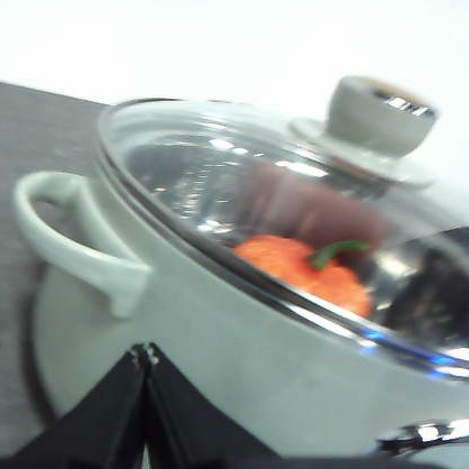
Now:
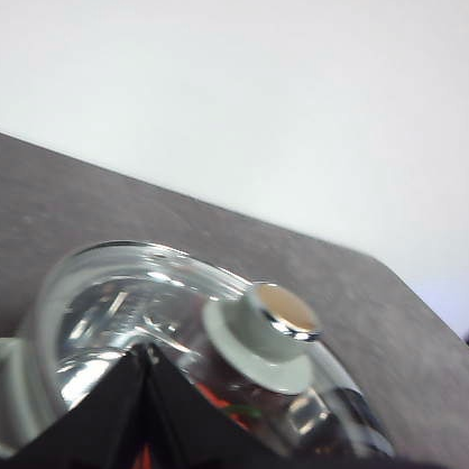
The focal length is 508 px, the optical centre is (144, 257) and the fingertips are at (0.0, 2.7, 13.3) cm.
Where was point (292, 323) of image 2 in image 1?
[407, 101]
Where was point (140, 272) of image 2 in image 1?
[197, 139]
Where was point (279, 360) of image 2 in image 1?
[393, 152]
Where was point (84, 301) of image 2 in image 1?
[143, 166]
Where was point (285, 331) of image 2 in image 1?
[401, 106]
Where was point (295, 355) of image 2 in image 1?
[412, 142]
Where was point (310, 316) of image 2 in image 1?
[424, 99]
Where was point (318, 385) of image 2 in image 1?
[430, 219]
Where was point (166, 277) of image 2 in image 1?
[227, 145]
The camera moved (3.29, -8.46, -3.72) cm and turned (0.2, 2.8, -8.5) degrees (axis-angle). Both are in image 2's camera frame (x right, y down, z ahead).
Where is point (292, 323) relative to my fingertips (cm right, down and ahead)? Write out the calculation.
In image 1: (407, 101)
Lens distortion: small
With the camera's turn undone = (407, 101) rotated by (-0.2, -2.8, 8.5) degrees = (395, 144)
Shift in y = 144 - 323 = -179 px
Pixels from centre = 144 - 257 = -113 px
Depth = (focal length · move down - pixels from centre · move ahead) / shift = (508 · (-8.46) - (-113) · (-3.72)) / (-179) = (-4297.68 - 420.36) / (-179) = -4718.04 / (-179) = 26.4 cm
Right of the camera = (x - centre x) · depth / focal length = (292 - 144) · 26.4 / 508 = 7.7 cm
Down from the camera = (y - centre y) · depth / focal length = (323 - 257) · 26.4 / 508 = 3.4 cm
Offset = (right, down, depth) - fingertips = (7.7, 3.4, 26.4) - (0.0, 2.7, 13.3) = (7.7, 0.7, 13.1) cm
Between the fingers? no
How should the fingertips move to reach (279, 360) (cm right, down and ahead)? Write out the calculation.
In image 1: (393, 152)
Lens distortion: small
With the camera's turn undone = (393, 152) rotated by (-0.2, -2.8, 8.5) degrees = (375, 191)
Shift in y = 191 - 360 = -169 px
Pixels from centre = 191 - 257 = -66 px
Depth = (focal length · move down - pixels from centre · move ahead) / shift = (508 · (-8.46) - (-66) · (-3.72)) / (-169) = (-4297.68 - 245.52) / (-169) = -4543.2 / (-169) = 26.9 cm
Right of the camera = (x - centre x) · depth / focal length = (279 - 144) · 26.9 / 508 = 7.1 cm
Down from the camera = (y - centre y) · depth / focal length = (360 - 257) · 26.9 / 508 = 5.5 cm
Offset = (right, down, depth) - fingertips = (7.1, 5.5, 26.9) - (0.0, 2.7, 13.3) = (7.1, 2.8, 13.6) cm
Between the fingers? no
